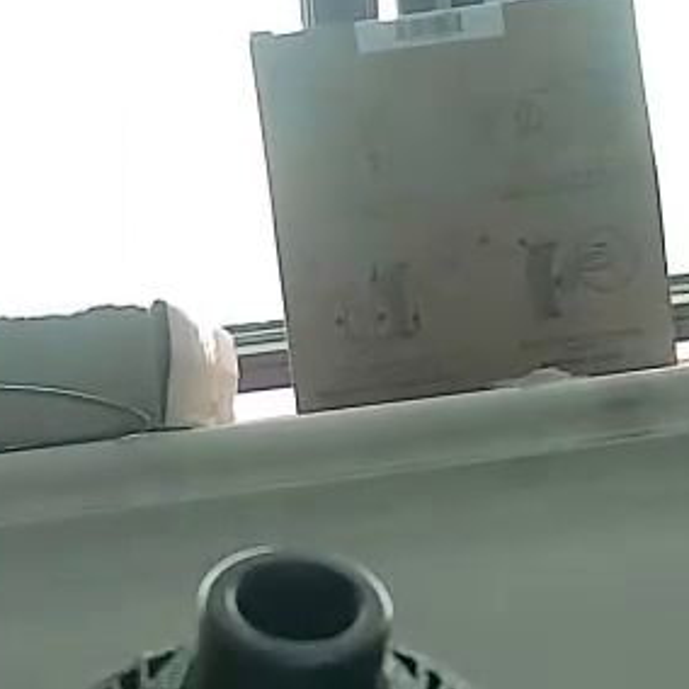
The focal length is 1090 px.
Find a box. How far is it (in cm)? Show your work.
Position in the image: (464, 158)
Edge pixels: (275, 222), (653, 173)
Apparent span = sqrt((653 - 275)^2 + (222 - 173)^2) = 381 px
True span: about 18.2 cm
Distance = focal length * true span / apparent span = 1090 * 18.2 / 381 = 52.1 cm
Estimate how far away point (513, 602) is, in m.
0.482
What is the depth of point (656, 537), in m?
0.488
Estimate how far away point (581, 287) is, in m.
0.522
